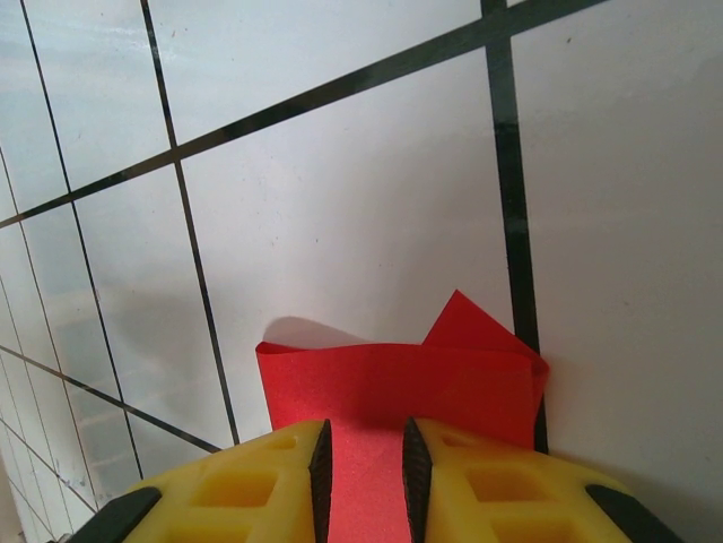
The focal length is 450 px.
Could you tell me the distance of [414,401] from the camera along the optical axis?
89 mm

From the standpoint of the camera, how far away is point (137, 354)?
186 mm

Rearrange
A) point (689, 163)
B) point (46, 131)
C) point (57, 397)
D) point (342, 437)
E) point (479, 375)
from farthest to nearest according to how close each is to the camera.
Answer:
point (57, 397) > point (46, 131) > point (342, 437) > point (479, 375) > point (689, 163)

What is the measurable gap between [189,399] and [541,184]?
144 millimetres

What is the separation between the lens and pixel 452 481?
6.5cm

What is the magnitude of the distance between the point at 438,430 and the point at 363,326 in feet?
0.087

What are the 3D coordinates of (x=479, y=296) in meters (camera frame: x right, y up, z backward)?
(0.020, -0.004, -0.076)

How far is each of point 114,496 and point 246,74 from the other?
0.862 feet

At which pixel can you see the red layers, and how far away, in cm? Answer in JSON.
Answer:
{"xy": [395, 385], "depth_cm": 9.1}

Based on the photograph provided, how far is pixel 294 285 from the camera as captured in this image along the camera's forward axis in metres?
0.108

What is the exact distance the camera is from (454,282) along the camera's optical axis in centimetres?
7.9

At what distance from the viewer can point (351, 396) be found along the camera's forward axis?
0.327 feet

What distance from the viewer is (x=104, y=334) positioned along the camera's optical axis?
208mm

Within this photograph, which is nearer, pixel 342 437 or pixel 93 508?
pixel 342 437

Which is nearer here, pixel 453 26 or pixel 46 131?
pixel 453 26

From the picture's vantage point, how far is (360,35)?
80 millimetres

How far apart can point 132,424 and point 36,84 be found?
0.159 m

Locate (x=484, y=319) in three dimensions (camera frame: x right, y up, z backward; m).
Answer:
(0.021, -0.007, -0.076)
